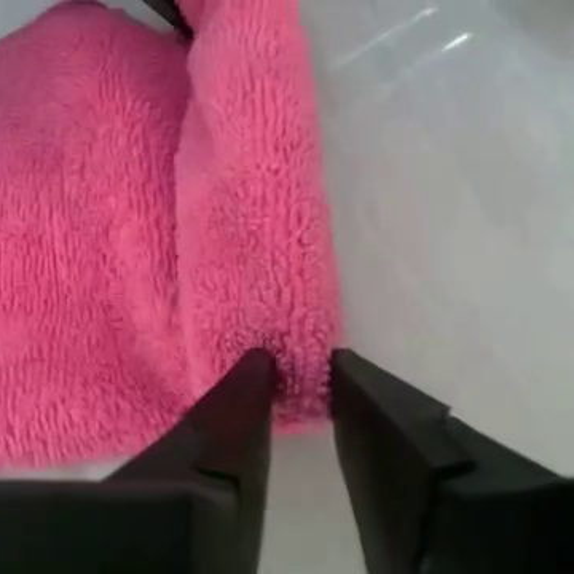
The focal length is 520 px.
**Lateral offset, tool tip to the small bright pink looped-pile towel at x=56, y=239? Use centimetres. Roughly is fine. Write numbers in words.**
Seven centimetres to the left

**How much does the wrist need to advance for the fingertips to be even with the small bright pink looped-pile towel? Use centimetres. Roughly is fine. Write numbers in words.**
Five centimetres

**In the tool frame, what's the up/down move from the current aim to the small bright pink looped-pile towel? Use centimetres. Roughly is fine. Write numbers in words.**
Two centimetres up

